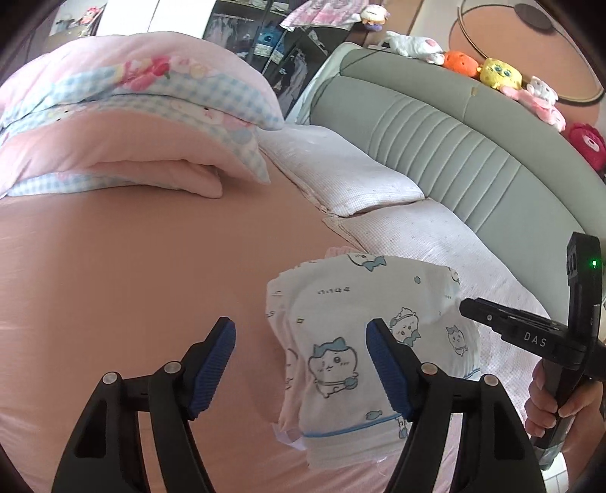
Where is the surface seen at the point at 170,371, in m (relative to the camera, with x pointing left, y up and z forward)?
(0.047, -0.041, 0.069)

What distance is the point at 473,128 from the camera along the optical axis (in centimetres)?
54.8

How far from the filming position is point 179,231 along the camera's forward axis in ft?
1.134

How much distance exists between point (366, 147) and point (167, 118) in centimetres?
78.0

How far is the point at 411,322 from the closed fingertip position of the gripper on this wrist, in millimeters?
106

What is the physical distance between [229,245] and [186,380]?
12.18 inches

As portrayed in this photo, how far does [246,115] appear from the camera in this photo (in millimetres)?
421

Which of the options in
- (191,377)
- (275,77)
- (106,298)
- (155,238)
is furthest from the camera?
(275,77)

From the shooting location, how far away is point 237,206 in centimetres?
44.4

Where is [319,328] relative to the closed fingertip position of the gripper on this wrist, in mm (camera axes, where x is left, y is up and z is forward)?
(-13, -12, 20)

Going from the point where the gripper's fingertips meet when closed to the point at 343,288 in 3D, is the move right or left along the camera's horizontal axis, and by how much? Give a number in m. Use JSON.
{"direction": "right", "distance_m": 0.033}

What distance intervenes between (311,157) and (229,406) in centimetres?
67.9

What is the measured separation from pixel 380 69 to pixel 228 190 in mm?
907

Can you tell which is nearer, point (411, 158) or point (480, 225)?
point (480, 225)

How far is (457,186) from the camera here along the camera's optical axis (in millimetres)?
605

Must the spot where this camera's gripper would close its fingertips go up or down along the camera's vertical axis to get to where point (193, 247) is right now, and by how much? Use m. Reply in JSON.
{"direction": "up", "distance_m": 0.052}

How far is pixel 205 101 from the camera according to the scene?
0.352 metres

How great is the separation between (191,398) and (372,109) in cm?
104.1

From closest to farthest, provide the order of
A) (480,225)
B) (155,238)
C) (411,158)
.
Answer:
(155,238) < (480,225) < (411,158)

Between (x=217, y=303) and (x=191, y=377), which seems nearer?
(x=191, y=377)

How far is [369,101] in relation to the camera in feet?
2.617

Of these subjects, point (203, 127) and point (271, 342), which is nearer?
point (271, 342)

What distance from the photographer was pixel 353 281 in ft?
0.574

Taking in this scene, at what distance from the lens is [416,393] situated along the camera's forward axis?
2.38 inches

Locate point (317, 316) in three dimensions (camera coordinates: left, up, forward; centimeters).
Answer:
(-1.2, -4.0, 15.7)

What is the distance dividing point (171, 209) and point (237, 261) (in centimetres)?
17.7

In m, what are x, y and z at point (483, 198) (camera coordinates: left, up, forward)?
(-0.570, 0.187, 0.541)
